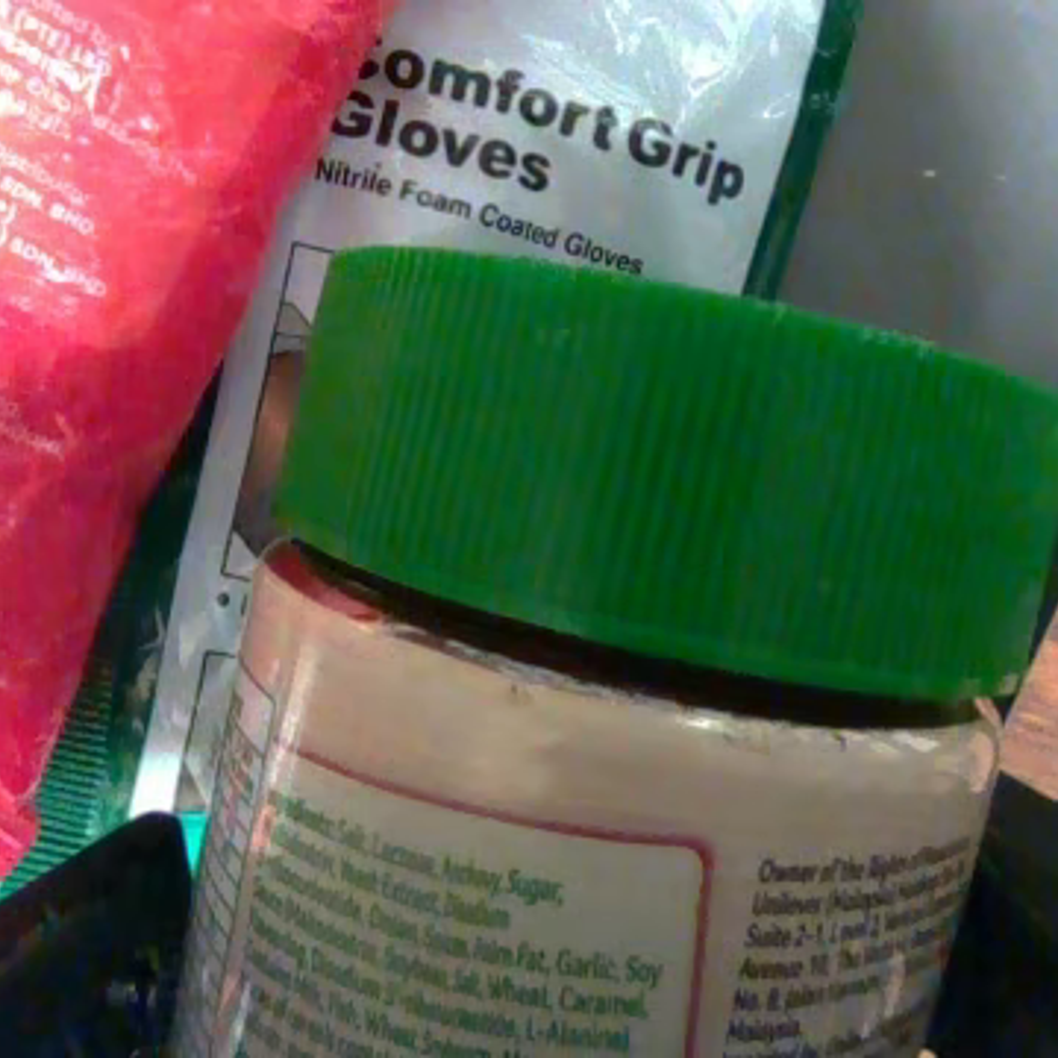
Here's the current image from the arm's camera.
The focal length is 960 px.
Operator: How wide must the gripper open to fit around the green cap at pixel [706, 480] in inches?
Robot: 0.9
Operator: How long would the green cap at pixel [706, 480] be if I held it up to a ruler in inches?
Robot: 2.2
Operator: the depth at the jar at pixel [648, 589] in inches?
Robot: 2.3
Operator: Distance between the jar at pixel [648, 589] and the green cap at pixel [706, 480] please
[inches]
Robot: 0.3
